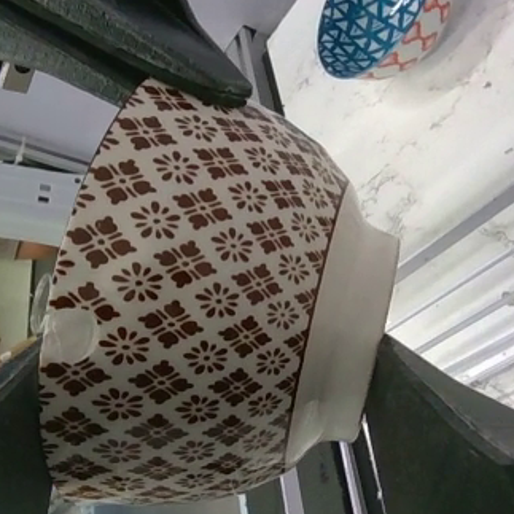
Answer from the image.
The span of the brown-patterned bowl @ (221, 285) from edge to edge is 7.0 centimeters.
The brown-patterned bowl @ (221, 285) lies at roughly 12.0 centimeters from the camera.
